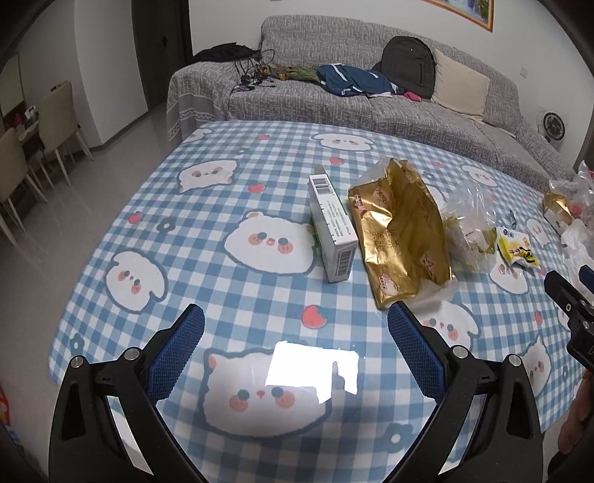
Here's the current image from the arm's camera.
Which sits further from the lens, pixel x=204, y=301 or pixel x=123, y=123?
pixel x=123, y=123
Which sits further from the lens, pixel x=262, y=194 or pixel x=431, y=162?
pixel x=431, y=162
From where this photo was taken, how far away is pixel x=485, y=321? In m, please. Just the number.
0.183
